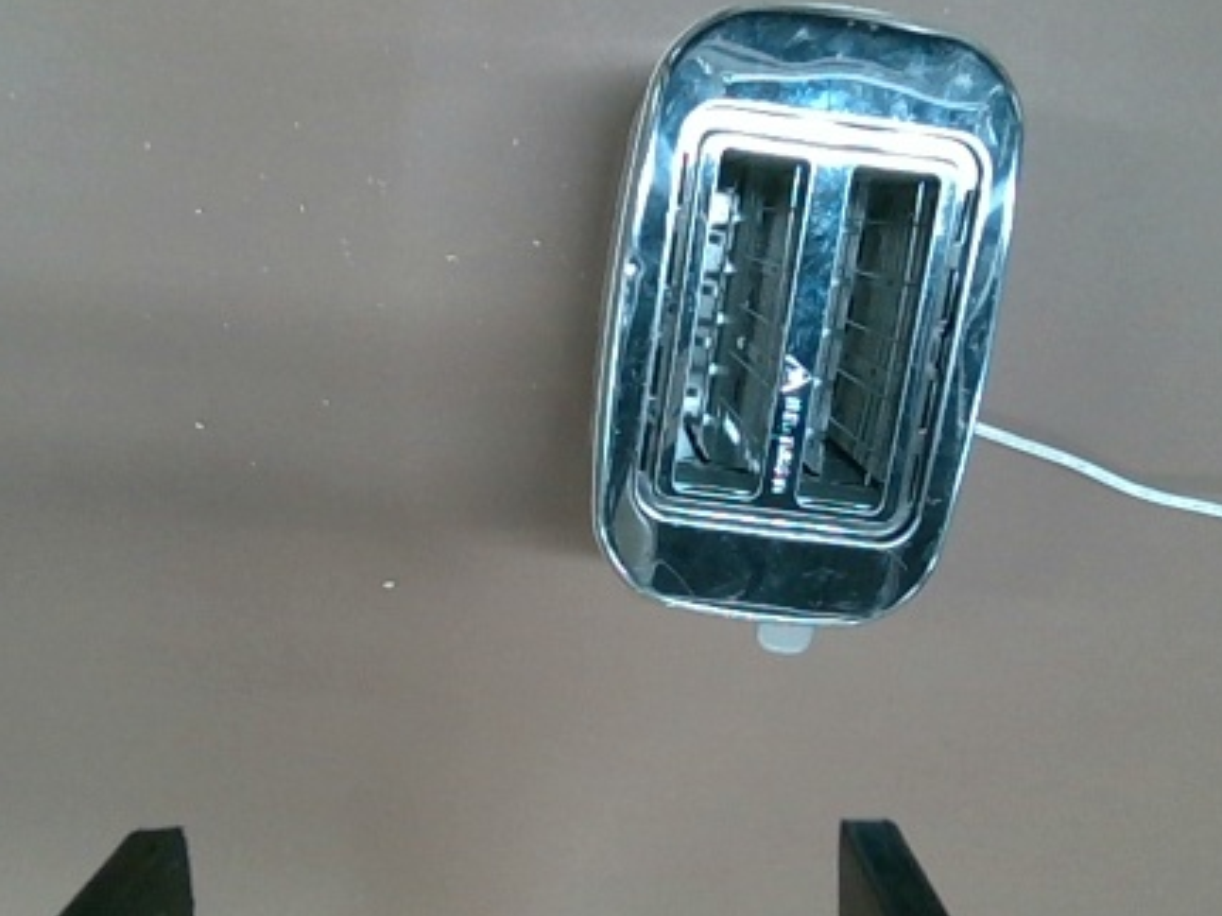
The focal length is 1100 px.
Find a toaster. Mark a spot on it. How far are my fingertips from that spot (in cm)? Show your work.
Where the fingertips would meet: pixel (516, 843), depth ~ 16.4 cm
Toaster: pixel (809, 381), depth ~ 44.7 cm
Forward = object depth - fingertip depth = 44.7 - 16.4 = 28.3 cm
Right of the fingertips ~ 10.1 cm
Down from the fingertips ~ -8.5 cm
Total distance = sqrt(forward**2 + right**2 + down**2) = sqrt(28.3**2 + 10.1**2 + (-8.5)**2) = 31.2 cm
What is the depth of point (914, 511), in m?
0.457
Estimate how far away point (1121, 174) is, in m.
0.598
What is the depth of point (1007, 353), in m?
0.619
